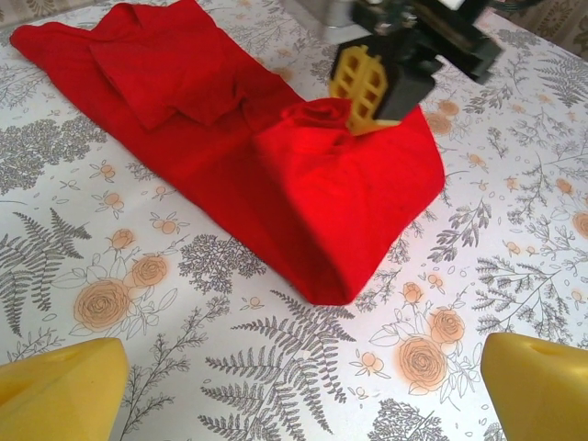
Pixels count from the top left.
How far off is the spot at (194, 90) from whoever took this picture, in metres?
0.390

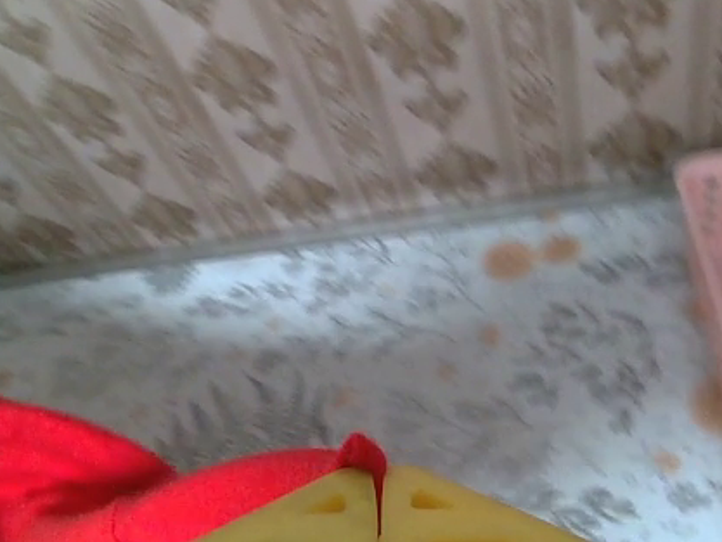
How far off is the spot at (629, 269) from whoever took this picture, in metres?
0.486

